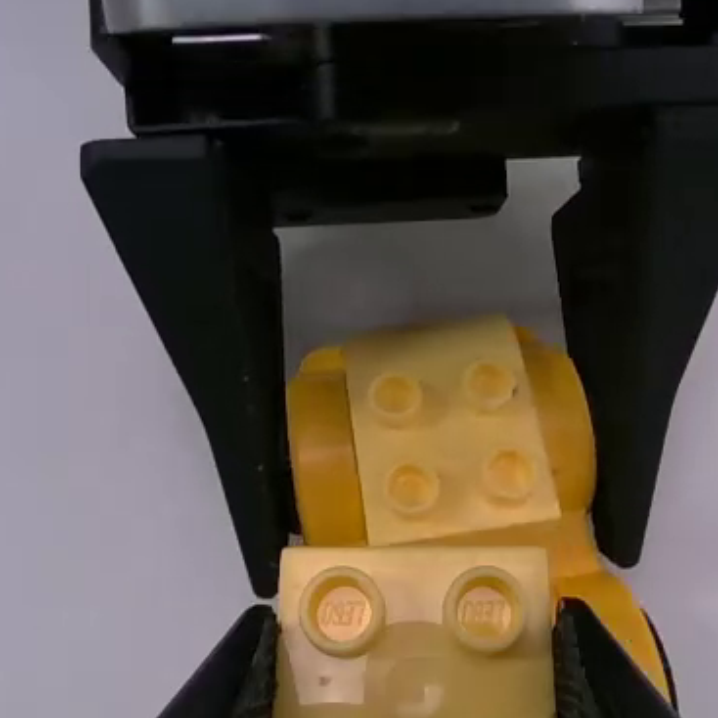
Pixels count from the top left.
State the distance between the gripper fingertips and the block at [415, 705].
0.012 m
